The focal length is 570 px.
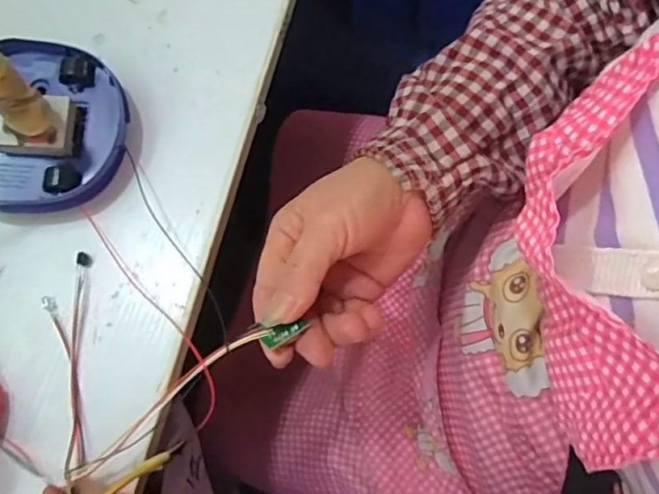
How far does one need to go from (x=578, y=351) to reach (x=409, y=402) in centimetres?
23.6

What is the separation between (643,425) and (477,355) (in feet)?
0.51

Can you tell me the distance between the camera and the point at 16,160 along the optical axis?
332mm

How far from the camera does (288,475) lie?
496 millimetres

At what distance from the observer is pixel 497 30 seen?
13.33 inches

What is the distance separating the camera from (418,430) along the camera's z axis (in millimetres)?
461

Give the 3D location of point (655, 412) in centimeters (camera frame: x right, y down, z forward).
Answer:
(11.7, 6.0, 21.0)

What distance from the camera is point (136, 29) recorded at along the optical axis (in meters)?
0.38

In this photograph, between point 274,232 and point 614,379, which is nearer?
point 614,379

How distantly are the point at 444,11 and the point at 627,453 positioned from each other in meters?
0.61

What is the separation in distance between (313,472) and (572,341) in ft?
0.96

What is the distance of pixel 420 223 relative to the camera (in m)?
0.31

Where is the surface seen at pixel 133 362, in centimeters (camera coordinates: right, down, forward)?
(-11.3, 6.6, 32.4)

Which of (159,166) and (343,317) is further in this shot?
(159,166)

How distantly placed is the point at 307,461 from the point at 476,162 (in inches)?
11.93

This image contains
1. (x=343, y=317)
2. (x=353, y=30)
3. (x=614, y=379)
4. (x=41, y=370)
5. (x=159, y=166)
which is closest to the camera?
(x=614, y=379)

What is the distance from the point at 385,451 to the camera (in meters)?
0.46

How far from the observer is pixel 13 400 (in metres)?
0.31

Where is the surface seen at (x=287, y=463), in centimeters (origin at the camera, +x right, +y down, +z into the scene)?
(-3.7, 18.9, 49.6)

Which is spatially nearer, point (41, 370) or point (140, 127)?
point (41, 370)

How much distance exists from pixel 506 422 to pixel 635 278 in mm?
156

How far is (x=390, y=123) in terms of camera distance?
33.3 cm

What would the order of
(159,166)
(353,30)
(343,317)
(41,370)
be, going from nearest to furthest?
(343,317) < (41,370) < (159,166) < (353,30)
